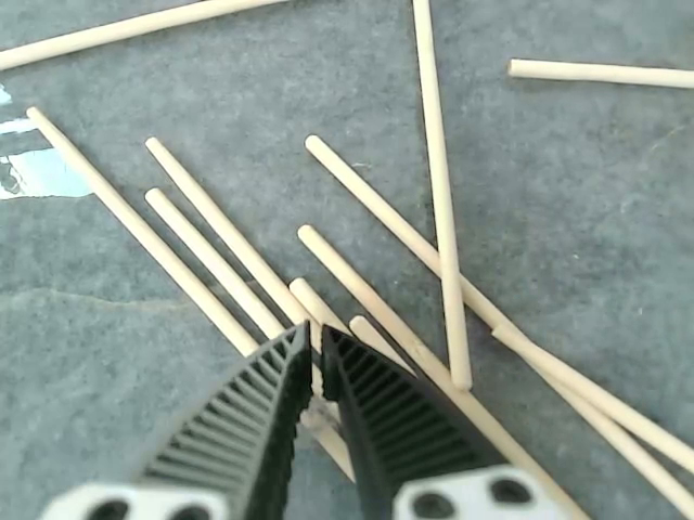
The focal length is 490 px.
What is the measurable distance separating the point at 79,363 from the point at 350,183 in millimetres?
99

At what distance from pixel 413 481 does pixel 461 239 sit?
9.5cm

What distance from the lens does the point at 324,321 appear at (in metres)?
0.15

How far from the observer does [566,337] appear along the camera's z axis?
0.15 metres

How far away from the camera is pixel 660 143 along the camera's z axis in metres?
0.16

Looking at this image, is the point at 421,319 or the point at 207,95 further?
the point at 207,95

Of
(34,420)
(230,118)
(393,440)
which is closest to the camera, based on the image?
(393,440)

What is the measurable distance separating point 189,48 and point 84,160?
54 millimetres

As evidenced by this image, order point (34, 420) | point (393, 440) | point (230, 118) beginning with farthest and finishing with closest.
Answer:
point (230, 118), point (34, 420), point (393, 440)

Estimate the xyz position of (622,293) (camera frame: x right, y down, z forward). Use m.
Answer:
(0.085, 0.010, 0.150)

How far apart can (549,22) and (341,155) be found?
8.9 cm

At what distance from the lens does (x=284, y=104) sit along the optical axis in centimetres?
16.8

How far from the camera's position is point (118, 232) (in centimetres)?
15.7

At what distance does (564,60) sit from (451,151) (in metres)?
0.05

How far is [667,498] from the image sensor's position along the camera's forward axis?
134 mm

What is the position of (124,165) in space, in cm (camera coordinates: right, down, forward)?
(-7.4, -3.2, 16.3)

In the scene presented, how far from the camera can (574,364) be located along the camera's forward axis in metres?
0.14

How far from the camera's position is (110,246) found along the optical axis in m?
0.16

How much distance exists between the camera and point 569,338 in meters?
0.15

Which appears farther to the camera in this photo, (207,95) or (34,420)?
(207,95)

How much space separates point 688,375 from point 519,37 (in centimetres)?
12.2

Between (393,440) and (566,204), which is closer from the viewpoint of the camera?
(393,440)

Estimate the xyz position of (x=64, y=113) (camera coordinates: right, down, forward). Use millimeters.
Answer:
(-96, -51, 168)
